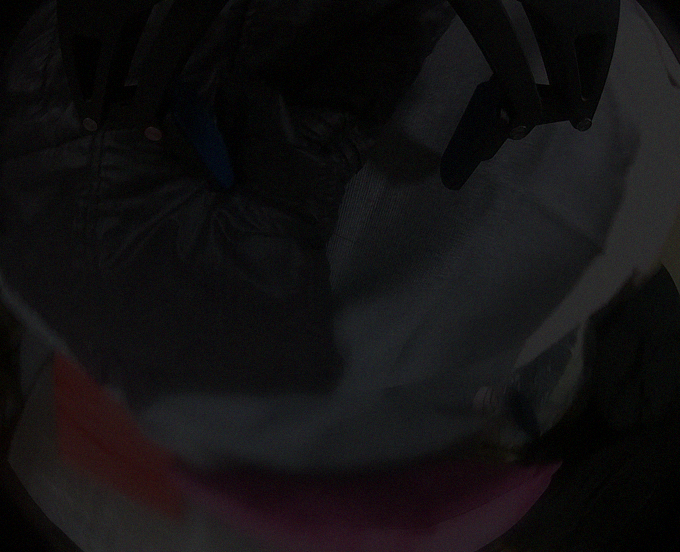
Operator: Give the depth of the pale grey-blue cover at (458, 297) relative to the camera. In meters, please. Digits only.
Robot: 0.168
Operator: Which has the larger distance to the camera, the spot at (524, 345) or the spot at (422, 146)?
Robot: spot at (524, 345)
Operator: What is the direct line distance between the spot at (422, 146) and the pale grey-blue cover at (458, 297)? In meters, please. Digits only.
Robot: 0.107
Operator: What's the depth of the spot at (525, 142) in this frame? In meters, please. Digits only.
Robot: 0.106
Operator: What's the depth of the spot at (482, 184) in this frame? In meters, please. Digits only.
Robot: 0.120
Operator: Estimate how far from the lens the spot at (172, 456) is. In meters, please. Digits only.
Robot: 0.360
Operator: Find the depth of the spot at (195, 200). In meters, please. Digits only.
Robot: 0.103
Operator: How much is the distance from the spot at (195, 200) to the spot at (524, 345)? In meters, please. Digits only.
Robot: 0.321
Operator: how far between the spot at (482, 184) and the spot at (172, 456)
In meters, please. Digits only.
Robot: 0.690
